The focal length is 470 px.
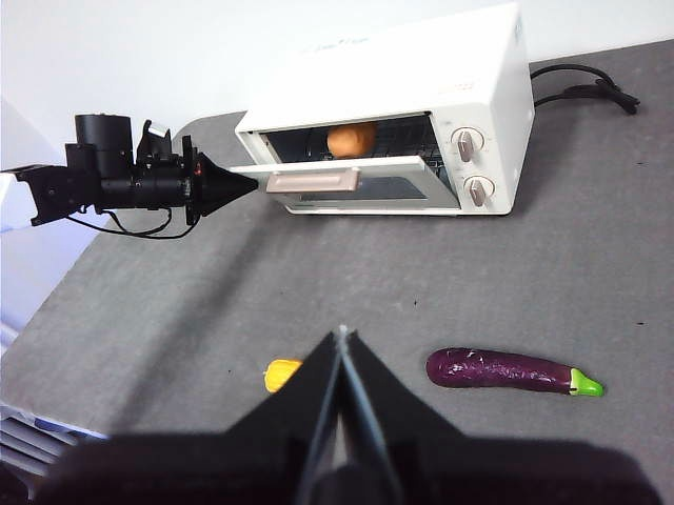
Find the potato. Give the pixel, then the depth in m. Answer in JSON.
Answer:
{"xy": [353, 140], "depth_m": 0.634}

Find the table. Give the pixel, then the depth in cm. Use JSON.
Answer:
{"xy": [590, 275], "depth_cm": 55.1}

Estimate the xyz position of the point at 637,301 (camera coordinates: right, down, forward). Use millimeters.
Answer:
(313, 54, 512)

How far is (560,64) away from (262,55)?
57.6cm

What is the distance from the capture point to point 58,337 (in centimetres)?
84.1

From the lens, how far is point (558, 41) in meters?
0.822

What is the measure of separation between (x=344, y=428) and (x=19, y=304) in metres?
1.657

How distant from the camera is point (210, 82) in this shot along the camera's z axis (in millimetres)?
1095

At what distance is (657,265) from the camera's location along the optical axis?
0.529 m

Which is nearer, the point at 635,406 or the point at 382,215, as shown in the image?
the point at 635,406

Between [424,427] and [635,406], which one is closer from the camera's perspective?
[424,427]

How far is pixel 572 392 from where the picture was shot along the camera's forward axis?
46.4 centimetres

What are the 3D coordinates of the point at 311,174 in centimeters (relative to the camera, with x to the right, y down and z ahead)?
(-4.6, -10.3, 63.2)

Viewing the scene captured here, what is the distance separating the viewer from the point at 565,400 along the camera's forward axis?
0.475 m

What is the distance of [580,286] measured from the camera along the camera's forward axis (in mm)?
546

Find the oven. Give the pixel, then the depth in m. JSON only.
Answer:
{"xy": [420, 63], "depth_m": 0.587}

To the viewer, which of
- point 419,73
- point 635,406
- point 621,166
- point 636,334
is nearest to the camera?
point 635,406

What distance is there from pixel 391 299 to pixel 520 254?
0.175 m

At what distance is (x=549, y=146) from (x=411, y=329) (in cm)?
35.4

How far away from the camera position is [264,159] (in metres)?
0.707
